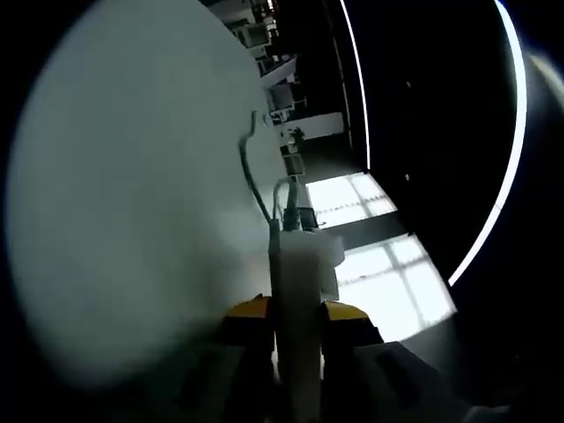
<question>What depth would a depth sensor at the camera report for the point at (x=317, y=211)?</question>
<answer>In camera coordinates, the point at (x=317, y=211) has a depth of 407.2 centimeters.</answer>
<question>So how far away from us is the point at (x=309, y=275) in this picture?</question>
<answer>Seen from the camera, the point at (x=309, y=275) lies at a depth of 10.0 centimeters.</answer>
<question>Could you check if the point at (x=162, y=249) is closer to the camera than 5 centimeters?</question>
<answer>No.</answer>
